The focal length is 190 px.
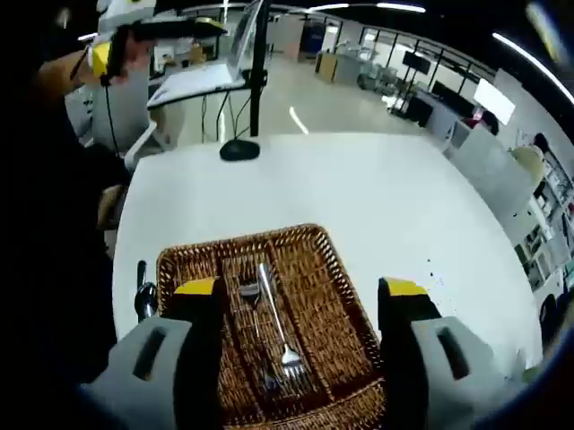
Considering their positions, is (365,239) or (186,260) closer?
(186,260)

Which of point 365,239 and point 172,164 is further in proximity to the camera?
point 172,164

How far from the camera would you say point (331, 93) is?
3589mm

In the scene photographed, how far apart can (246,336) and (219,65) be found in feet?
2.726

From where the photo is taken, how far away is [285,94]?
3.102m

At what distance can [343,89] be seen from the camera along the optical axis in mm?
4111

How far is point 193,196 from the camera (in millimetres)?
344

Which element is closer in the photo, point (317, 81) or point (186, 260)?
point (186, 260)

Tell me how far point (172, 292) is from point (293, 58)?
637.5 centimetres

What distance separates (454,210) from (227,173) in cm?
65.0

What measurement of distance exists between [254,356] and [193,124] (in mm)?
2533

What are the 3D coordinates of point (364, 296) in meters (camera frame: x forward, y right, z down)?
(0.265, 0.110, 0.158)

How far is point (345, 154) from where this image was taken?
1.669 feet

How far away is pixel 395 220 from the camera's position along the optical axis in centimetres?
37.7

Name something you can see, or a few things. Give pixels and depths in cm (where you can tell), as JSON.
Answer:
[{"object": "white table", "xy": [360, 189], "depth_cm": 42.4}, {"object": "wicker tray", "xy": [333, 269], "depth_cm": 26.6}, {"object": "dark-handled utensil", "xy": [143, 292]}]

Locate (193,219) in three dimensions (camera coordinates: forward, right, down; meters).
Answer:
(0.311, -0.190, 0.035)

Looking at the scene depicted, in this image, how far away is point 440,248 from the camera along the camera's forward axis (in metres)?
0.339

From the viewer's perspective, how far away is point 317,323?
0.733 ft
